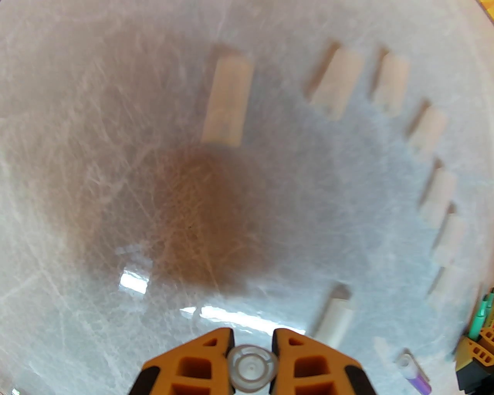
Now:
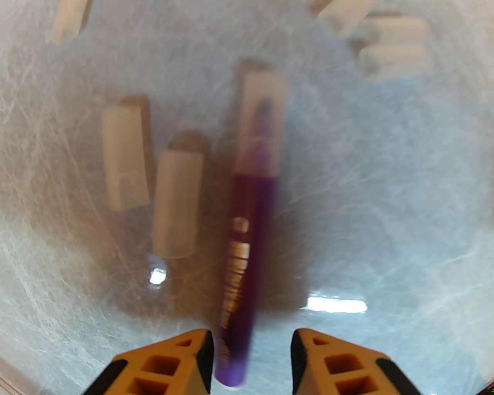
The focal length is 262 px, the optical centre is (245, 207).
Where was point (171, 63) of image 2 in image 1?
[322, 225]
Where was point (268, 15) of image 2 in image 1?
[388, 194]
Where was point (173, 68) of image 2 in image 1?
[322, 229]
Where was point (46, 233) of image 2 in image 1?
[162, 330]
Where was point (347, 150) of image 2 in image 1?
[394, 293]
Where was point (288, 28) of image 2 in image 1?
[395, 209]
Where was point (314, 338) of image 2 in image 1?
on the gripper
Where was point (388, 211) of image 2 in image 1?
[399, 323]
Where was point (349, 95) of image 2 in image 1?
[407, 260]
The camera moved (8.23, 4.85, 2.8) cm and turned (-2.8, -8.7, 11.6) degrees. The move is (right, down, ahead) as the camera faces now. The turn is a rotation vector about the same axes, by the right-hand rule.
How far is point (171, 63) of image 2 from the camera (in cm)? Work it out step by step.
In image 1: (322, 225)
Lens distortion: too large to triangulate
Depth by eye ≈ 8.4 cm
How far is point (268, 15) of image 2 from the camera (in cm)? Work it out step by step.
In image 1: (388, 194)
Lens distortion: too large to triangulate
Depth by eye ≈ 8.2 cm
